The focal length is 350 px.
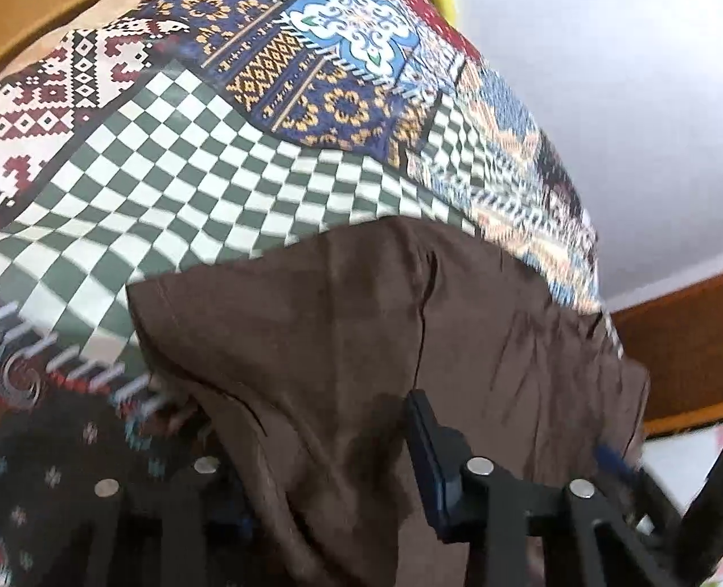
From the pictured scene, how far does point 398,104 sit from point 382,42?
8.4cm

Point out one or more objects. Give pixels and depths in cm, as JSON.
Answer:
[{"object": "shirt", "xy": [344, 333], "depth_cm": 12.7}, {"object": "quilt", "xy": [173, 133], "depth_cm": 17.3}]

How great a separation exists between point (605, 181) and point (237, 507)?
177.1cm

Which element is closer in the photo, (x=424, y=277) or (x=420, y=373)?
(x=420, y=373)

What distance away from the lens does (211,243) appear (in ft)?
0.53

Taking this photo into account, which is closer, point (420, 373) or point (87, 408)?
point (87, 408)

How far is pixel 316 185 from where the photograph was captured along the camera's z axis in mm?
210

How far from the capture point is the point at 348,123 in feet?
0.87

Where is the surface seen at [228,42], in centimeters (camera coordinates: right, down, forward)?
(-9.5, -18.9, 19.6)

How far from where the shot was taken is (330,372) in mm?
115

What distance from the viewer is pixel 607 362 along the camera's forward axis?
257 mm

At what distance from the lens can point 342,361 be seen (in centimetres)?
11.9

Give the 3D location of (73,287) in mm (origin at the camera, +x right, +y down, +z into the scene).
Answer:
(-106, -4, 97)

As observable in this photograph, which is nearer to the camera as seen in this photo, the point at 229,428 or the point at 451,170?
the point at 229,428

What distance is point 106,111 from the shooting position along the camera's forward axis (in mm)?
138

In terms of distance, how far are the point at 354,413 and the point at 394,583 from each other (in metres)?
0.06

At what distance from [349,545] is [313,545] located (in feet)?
0.03

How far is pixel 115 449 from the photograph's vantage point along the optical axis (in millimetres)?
80
